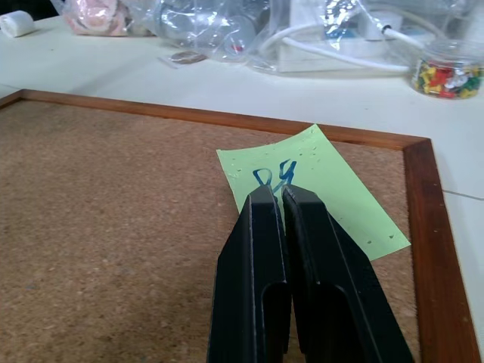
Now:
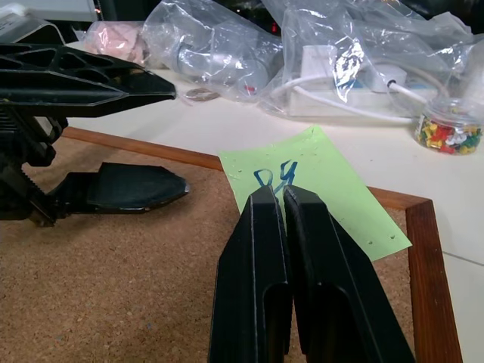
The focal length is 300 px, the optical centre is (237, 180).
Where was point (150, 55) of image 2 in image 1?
[133, 22]
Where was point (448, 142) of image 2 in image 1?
[447, 86]
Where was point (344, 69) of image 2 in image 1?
[335, 14]
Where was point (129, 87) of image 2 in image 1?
moved
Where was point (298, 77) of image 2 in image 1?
[287, 27]
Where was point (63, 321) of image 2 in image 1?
[34, 271]
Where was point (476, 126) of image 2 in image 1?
[477, 66]
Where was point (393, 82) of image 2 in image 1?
[388, 27]
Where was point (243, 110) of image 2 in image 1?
[231, 70]
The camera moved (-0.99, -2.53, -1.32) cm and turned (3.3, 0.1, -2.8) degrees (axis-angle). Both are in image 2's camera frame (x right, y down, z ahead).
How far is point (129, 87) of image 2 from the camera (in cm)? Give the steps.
Match in image 1: it moved, so can't triangulate
Estimated depth ≈ 11.6 cm
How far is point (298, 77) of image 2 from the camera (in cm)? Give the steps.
Match in image 1: (287, 27)
Lens distortion: small
Without the rotation = (287, 27) rotated by (-3.3, -0.1, 2.8) degrees = (292, 51)
Parallax in y = 51 − 77 = -26 px
Pixels from centre = 51 − 180 = -129 px
Depth = (focal length × move down − pixels from centre × move ahead) / parallax = (300 × (-2.53) − (-129) × (-1.32)) / (-26) = (-759 − 170.28) / (-26) = -929.28 / (-26) = 35.7 cm
